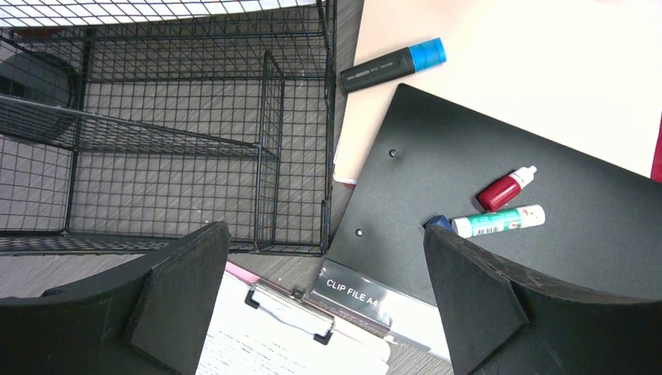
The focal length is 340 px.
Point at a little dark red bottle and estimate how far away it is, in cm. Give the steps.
Pixel: (507, 187)
Opposite edges: (482, 206), (534, 167)
Apparent size = sqrt((534 - 482)^2 + (206 - 167)^2) = 65 px
True size: about 6.2 cm
Distance from the camera = focal length * true size / apparent size = 340 * 6.2 / 65 = 32.4 cm
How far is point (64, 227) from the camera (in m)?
0.379
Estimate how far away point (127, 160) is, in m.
0.384
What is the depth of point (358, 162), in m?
0.356
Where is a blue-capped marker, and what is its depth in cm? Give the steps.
Pixel: (421, 56)
Opposite edges: (342, 81), (443, 49)
Apparent size = sqrt((443 - 342)^2 + (81 - 49)^2) = 106 px
True size: about 10.5 cm
Distance from the camera = focal length * true size / apparent size = 340 * 10.5 / 106 = 33.7 cm
